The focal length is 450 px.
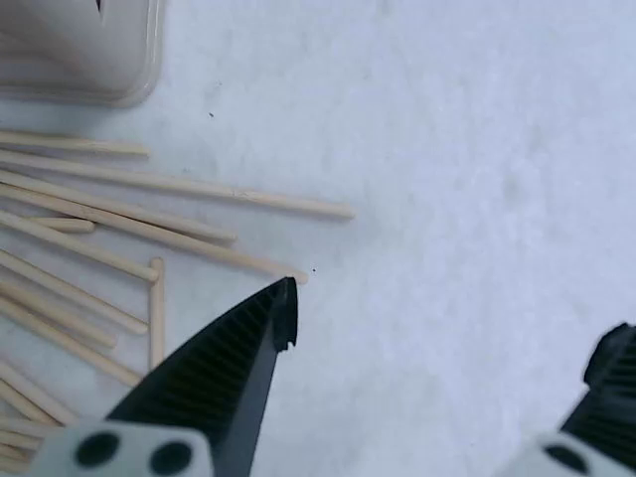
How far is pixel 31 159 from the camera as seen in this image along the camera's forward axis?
194mm

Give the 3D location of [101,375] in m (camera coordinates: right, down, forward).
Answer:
(-0.091, 0.062, 0.197)

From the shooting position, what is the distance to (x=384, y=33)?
0.635 ft

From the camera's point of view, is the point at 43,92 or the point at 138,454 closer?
the point at 138,454

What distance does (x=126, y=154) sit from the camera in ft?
0.643

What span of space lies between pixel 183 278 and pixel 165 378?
0.110 m

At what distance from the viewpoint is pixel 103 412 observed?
19.7 cm

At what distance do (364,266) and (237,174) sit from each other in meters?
0.068

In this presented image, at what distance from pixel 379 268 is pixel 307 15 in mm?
113

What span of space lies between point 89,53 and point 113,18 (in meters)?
0.015

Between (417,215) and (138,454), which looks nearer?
(138,454)

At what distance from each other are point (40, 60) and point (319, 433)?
178 mm

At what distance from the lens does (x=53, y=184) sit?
19.4 centimetres

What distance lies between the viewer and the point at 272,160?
0.638 ft

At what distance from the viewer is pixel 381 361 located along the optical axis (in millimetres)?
193

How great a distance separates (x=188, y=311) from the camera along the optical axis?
19.5cm

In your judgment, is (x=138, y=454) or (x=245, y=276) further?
(x=245, y=276)

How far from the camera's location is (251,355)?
0.098 meters

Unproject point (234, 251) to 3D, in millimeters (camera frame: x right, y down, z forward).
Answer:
(-34, 9, 194)

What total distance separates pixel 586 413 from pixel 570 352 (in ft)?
0.398

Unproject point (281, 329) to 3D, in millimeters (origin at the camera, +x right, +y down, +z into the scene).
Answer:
(-8, 26, 118)
